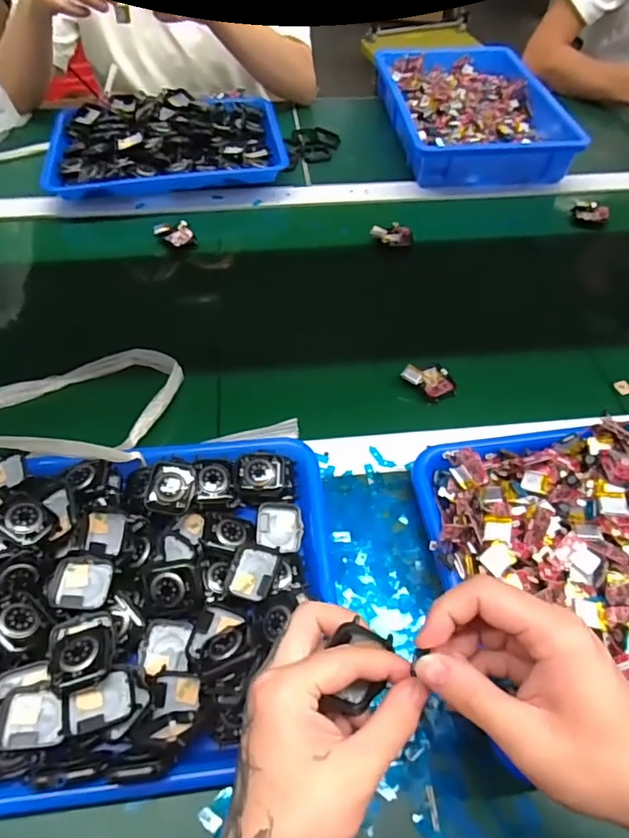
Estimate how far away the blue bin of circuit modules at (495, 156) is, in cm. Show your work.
Edges: (390, 122), (578, 123)
Actual size ≈ 30.1 cm
Apparent size = sqrt((578 - 390)^2 + (123 - 122)^2) = 188 px
Focal length ≈ 520 px
Distance = focal length * actual size / apparent size = 520 * 30.1 / 188 = 83.3 cm
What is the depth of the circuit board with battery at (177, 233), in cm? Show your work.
Edges: (154, 235), (190, 227)
Actual size ≈ 4.8 cm
Apparent size = sqrt((190 - 154)^2 + (235 - 227)^2) = 37 px
Distance = focal length * actual size / apparent size = 520 * 4.8 / 37 = 67.5 cm
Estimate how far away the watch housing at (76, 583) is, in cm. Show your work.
Edges: (48, 584), (111, 583)
Actual size ≈ 4.7 cm
Apparent size = sqrt((111 - 48)^2 + (584 - 583)^2) = 63 px
Distance = focal length * actual size / apparent size = 520 * 4.7 / 63 = 38.8 cm
